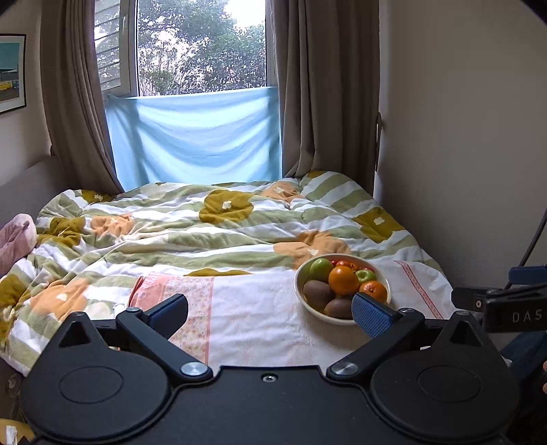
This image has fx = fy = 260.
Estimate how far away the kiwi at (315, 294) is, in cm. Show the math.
Physical size ≈ 5.1 cm
Opposite edges: (308, 304), (325, 283)
Apparent size = √((325 - 308)² + (304 - 283)²) = 27 px
Depth = focal length · physical size / apparent size = 260 · 5.1 / 27 = 49.1 cm
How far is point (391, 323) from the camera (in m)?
0.093
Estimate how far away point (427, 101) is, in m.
0.923
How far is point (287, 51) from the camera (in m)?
1.117
